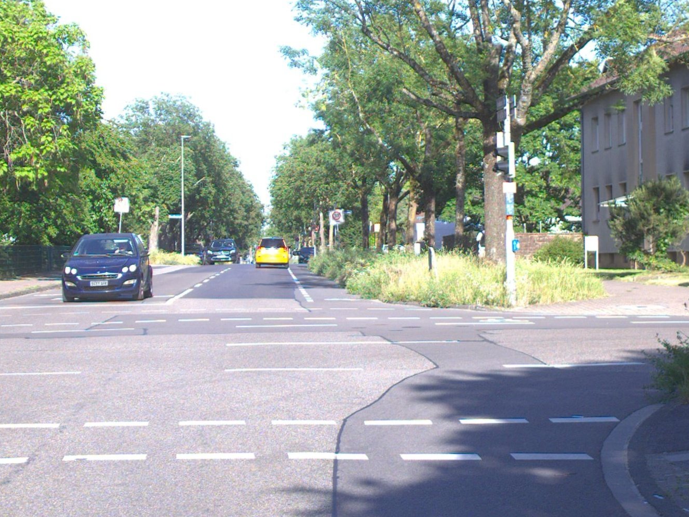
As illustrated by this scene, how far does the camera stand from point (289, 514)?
924 cm

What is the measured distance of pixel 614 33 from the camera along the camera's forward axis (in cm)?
3459

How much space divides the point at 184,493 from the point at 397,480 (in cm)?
138

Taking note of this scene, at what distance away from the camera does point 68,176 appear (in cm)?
5785

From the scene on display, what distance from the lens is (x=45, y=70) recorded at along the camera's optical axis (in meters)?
56.9

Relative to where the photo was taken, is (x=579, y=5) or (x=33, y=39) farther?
(x=33, y=39)

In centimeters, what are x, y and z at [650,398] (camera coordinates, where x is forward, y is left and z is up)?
(1523, -259, -118)

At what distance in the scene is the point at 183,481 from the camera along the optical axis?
409 inches

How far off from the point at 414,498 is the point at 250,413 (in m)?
4.17

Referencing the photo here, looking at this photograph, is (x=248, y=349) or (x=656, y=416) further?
(x=248, y=349)

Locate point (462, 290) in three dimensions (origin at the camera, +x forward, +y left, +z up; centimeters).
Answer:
(3374, -223, -60)

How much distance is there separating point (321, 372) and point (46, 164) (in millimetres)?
35986

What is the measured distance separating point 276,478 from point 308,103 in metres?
64.4

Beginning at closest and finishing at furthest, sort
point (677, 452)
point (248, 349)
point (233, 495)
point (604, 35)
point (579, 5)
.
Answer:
point (233, 495)
point (677, 452)
point (248, 349)
point (579, 5)
point (604, 35)

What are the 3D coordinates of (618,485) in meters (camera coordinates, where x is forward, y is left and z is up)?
(10.47, -1.60, -1.32)

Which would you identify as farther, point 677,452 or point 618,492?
point 677,452

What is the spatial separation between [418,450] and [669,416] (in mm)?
2703

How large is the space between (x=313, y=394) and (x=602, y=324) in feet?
37.5

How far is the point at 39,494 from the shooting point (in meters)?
9.94

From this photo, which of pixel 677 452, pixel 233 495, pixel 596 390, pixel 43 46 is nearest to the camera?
pixel 233 495

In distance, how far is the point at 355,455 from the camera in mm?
11675

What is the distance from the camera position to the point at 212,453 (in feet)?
38.4

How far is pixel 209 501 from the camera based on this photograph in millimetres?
9938
